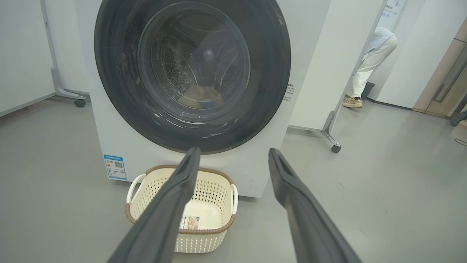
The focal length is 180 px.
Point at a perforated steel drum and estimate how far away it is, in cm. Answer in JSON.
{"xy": [171, 65], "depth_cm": 48.8}
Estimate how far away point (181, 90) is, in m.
0.520
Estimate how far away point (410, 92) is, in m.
2.976
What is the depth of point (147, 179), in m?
0.538
